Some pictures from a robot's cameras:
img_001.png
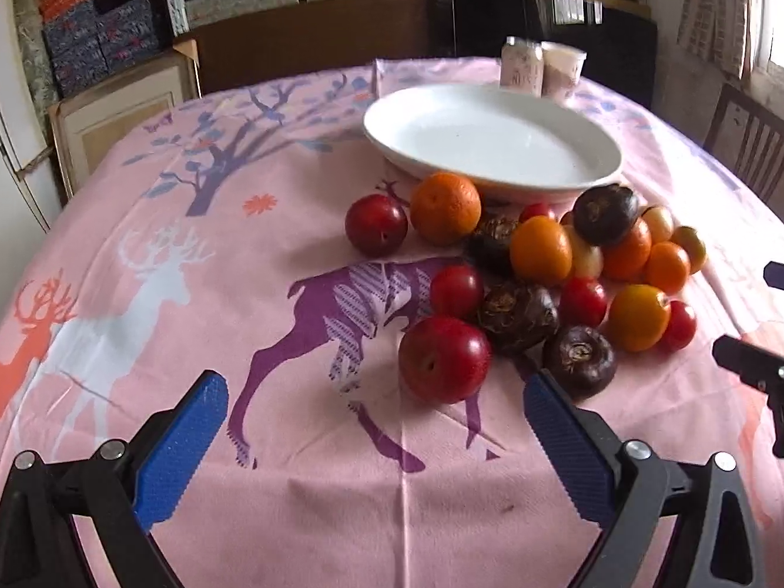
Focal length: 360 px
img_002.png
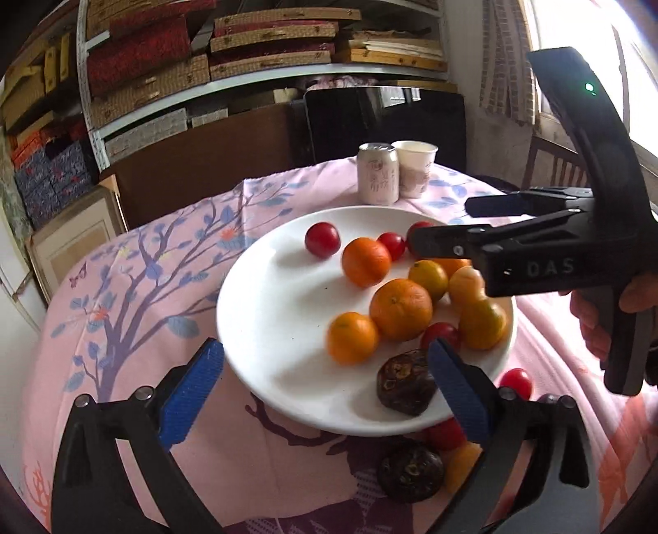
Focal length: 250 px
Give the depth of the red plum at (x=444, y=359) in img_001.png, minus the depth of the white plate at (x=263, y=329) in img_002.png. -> -2.3 in
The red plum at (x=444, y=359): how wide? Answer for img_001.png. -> ~1.6 in
